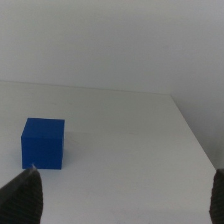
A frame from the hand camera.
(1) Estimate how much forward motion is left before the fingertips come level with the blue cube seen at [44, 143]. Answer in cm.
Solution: 23 cm
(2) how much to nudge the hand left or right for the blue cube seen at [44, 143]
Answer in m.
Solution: 0.10 m to the left
